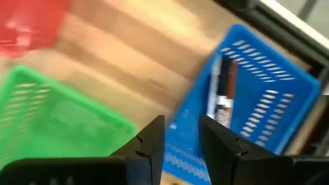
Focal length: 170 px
<question>Is the white label @ [222, 97] to the gripper's left or to its right?</question>
<answer>right</answer>
<question>Distance of the white label @ [222, 97] from the lens? Round it.</question>
<answer>approx. 20cm</answer>
